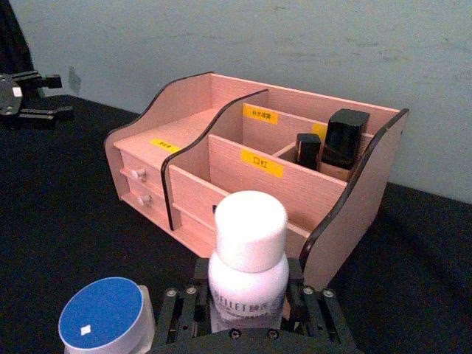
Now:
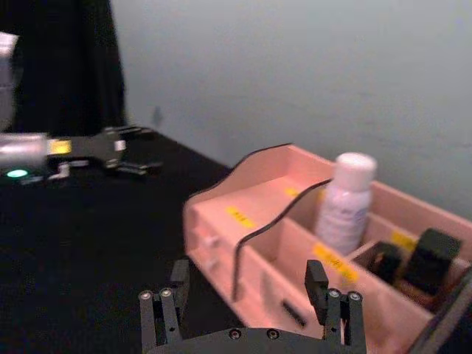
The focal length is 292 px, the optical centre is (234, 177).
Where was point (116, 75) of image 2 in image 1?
[13, 36]
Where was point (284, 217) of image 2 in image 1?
[208, 134]
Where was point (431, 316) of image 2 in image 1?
[347, 183]
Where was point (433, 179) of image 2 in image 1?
[349, 85]
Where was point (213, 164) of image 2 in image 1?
hidden
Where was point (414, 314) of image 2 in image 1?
[334, 187]
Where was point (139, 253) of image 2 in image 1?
[65, 207]
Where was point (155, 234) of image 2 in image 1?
[83, 187]
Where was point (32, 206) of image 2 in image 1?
out of view
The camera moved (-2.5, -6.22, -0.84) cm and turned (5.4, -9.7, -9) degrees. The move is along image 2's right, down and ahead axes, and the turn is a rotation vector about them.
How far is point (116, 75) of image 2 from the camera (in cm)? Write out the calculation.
Match in image 1: (13, 36)
Lens distortion: small
With the camera's turn undone = (13, 36) rotated by (-5.4, 9.7, 9) degrees = (108, 55)
Disparity in y = 55 - 75 = -20 px
Pixels from centre = 55 - 177 = -122 px
Depth = (focal length * move down - pixels from centre * move ahead) / disparity = (292 * (-6.22) - (-122) * (-0.84)) / (-20) = (-1816.24 - 102.48) / (-20) = -1918.72 / (-20) = 95.9 cm
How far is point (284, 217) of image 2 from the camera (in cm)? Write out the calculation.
Match in image 1: (208, 134)
Lens distortion: small
With the camera's turn undone = (208, 134) rotated by (-5.4, 9.7, 9) degrees = (262, 162)
Disparity in y = 162 - 217 = -55 px
Pixels from centre = 162 - 177 = -15 px
Depth = (focal length * move down - pixels from centre * move ahead) / disparity = (292 * (-6.22) - (-15) * (-0.84)) / (-55) = (-1816.24 - 12.6) / (-55) = -1828.84 / (-55) = 33.3 cm
